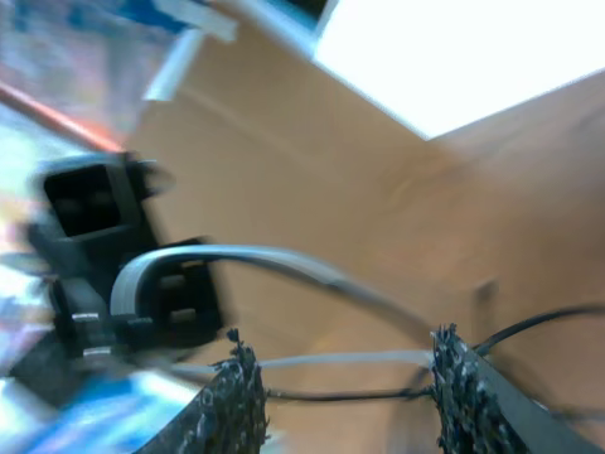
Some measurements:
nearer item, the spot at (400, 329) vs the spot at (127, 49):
spot at (400, 329)
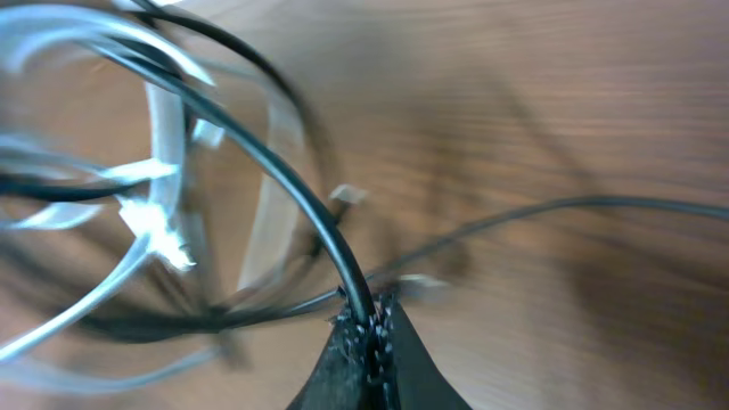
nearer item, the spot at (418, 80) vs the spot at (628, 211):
spot at (628, 211)
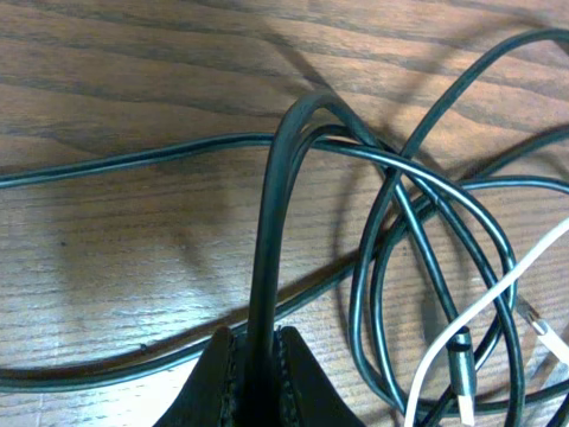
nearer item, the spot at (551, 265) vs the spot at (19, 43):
spot at (19, 43)
